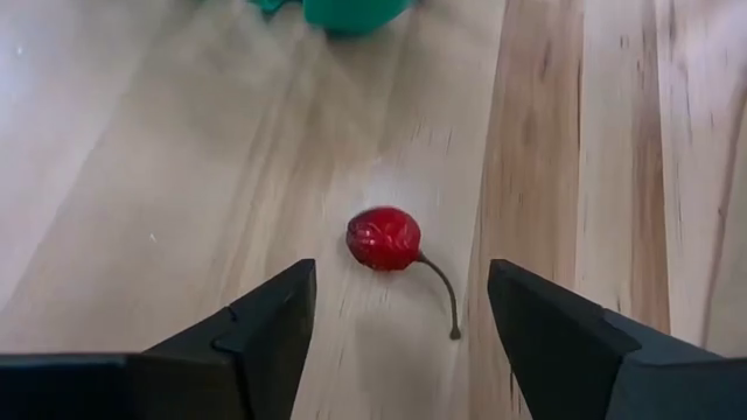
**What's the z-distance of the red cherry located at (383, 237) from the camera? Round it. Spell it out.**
Twelve centimetres.

